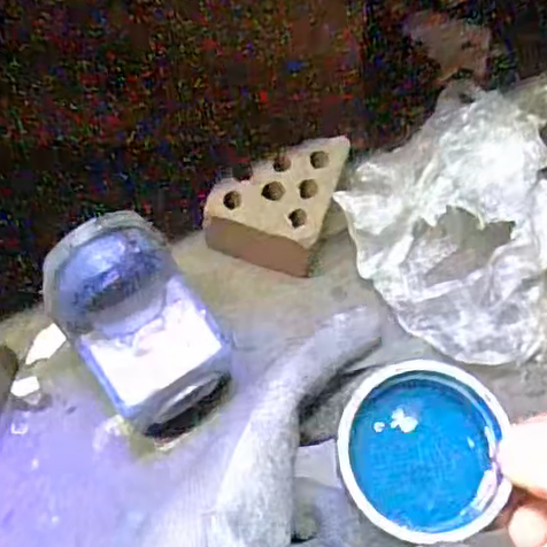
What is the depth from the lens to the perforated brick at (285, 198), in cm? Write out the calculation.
Edges: (342, 135), (293, 277)
True span parallel to the image plane ≈ 14.3 cm
Apparent span = √((342 − 293)² + (277 − 135)²) = 150 px
Focal length ≈ 730 px
Depth = focal length × true span / apparent span = 730 × 14.3 / 150 = 69.6 cm
